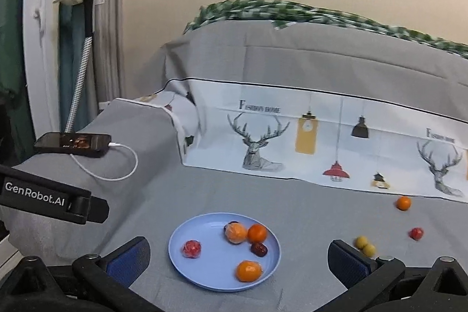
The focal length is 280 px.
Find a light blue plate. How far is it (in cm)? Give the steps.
Position in the image: (205, 271)
Endpoints: (167, 250), (282, 254)
Apparent size = sqrt((282 - 167)**2 + (254 - 250)**2) = 115 px
Real size ~ 20.1 cm
Distance = focal length * real size / apparent size = 280 * 20.1 / 115 = 48.9 cm
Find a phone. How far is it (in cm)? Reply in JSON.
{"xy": [72, 142], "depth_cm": 46.9}
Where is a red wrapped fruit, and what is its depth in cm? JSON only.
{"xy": [191, 248], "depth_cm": 45.9}
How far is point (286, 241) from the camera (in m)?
0.527
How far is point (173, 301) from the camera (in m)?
0.385
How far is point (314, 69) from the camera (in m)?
0.778
